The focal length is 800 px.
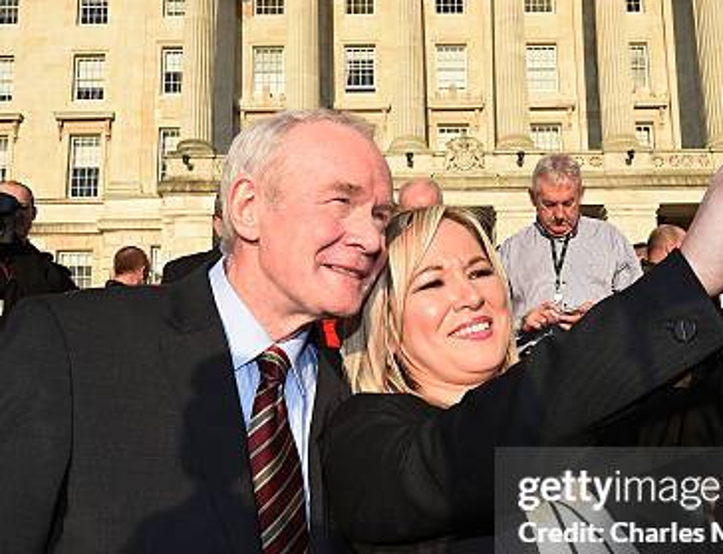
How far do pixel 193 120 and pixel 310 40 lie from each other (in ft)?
19.8

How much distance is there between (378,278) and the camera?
2061 mm

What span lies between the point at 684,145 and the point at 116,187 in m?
26.6

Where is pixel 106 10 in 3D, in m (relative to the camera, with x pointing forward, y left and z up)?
(40.67, 12.32, 12.77)

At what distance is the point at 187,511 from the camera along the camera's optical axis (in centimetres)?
175

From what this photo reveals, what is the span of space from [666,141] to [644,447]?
130 feet

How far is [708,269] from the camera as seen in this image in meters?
1.36

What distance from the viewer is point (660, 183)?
1231 inches

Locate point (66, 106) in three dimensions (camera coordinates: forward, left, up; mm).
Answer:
(39742, 14055, 8057)

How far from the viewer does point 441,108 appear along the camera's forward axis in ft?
130

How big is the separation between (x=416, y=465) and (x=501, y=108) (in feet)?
110

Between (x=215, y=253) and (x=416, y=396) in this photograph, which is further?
(x=215, y=253)

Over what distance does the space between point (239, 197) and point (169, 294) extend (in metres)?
0.34

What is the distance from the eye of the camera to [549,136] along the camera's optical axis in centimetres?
3923

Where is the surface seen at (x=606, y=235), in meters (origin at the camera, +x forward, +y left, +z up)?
(6.06, -1.85, 0.31)

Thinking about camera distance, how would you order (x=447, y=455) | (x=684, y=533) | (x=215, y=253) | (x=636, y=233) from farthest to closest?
(x=636, y=233), (x=215, y=253), (x=684, y=533), (x=447, y=455)

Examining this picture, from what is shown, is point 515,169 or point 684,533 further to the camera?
point 515,169

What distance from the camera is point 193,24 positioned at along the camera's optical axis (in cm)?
3472

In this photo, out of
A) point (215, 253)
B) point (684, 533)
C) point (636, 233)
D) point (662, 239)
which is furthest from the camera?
point (636, 233)

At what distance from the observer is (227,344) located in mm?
1990

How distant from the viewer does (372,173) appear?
7.08 ft

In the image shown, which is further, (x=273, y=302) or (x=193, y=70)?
(x=193, y=70)

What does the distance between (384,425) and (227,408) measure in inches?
16.5
